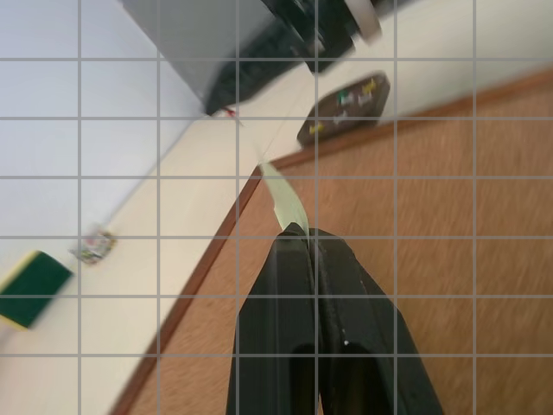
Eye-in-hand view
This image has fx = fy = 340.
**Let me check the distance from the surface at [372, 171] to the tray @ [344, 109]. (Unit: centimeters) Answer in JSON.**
{"value_cm": 11.9}

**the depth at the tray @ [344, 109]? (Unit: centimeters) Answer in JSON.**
{"value_cm": 32.2}

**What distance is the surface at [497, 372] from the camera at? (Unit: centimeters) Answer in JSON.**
{"value_cm": 11.0}

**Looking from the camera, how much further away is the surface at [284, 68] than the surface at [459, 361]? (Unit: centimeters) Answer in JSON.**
{"value_cm": 7.6}

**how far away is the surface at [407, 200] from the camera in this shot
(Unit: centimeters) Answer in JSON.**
{"value_cm": 18.8}

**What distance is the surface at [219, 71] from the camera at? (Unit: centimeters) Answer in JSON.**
{"value_cm": 20.2}

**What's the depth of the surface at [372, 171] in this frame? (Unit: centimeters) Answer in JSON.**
{"value_cm": 22.6}

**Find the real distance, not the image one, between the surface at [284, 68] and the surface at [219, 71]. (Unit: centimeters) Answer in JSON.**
{"value_cm": 4.0}

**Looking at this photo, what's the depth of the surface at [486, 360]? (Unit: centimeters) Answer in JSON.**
{"value_cm": 11.4}

